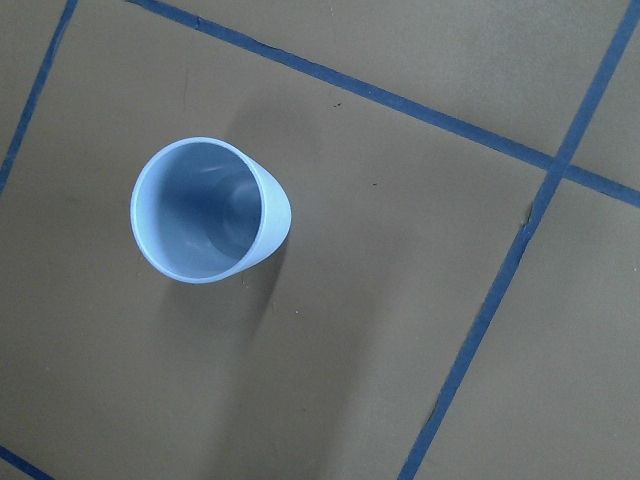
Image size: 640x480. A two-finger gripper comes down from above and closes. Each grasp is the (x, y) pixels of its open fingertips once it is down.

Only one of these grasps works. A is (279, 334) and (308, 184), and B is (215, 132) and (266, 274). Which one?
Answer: B

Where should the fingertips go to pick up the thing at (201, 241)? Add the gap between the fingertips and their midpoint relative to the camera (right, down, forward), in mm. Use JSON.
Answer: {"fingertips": [[248, 277], [262, 158]], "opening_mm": 90, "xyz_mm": [-50, -15, 347]}

